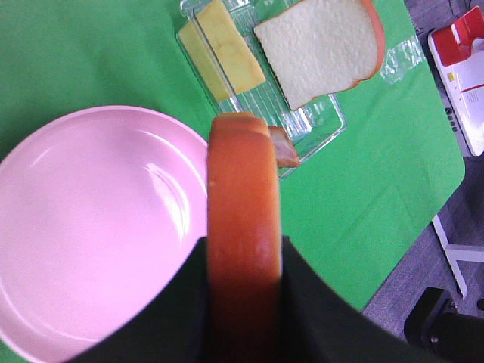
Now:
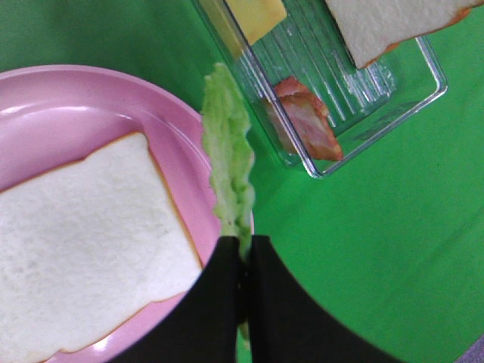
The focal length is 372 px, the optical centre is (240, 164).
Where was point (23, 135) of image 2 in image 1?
[83, 152]
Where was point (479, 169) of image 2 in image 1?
[367, 179]
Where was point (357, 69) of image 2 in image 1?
[291, 111]
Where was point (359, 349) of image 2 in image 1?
on the gripper
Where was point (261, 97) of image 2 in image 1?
hidden
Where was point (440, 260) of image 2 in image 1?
[347, 241]
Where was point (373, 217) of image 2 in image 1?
[305, 211]
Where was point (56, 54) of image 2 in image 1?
[100, 94]
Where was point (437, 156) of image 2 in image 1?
[341, 170]
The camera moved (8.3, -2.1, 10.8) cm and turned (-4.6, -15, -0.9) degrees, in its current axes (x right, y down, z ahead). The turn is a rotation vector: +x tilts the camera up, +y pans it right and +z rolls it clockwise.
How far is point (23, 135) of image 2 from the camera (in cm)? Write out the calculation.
Match in image 1: (83, 152)
Lens distortion: small
With the camera's turn undone = (83, 152) rotated by (4.6, 15, 0.9) degrees = (188, 122)
Shift in x = 188 - 23 = 165 px
Pixels from centre = 188 - 240 = -52 px
Depth = (focal length * move right - pixels from centre * move ahead) / shift = (372 * 8.3 - (-52) * 10.8) / 165 = (3087.6 - (-561.6)) / 165 = 3649.2 / 165 = 22.1 cm
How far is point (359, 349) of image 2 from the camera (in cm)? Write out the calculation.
Match in image 1: it moves with the camera, so can't triangulate
Depth by eye ≈ 6.2 cm
